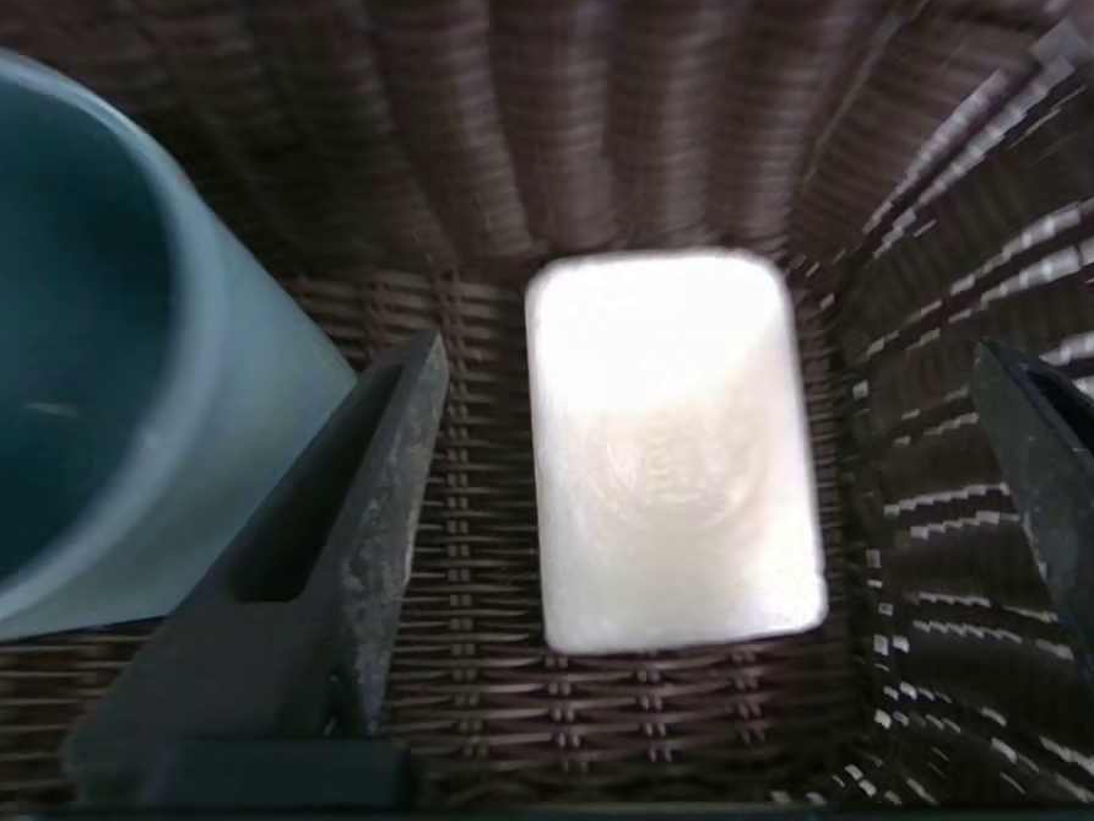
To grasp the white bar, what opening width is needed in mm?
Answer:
61
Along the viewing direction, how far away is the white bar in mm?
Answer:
172
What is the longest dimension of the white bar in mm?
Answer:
87
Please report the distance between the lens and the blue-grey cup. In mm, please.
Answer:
143
